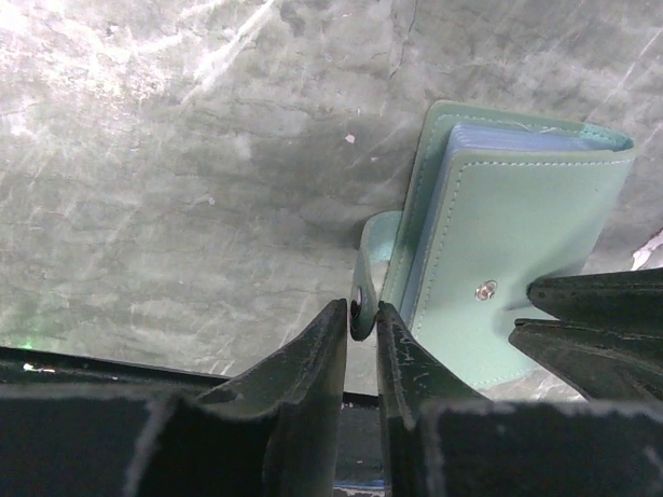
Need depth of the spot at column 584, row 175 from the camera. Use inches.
about 5.3 in
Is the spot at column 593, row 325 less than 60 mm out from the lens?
no
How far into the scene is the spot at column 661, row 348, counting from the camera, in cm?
about 11.5 cm
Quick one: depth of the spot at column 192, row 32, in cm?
about 13.2 cm
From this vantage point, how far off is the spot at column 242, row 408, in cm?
about 6.9 cm
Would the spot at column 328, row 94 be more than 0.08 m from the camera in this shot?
yes
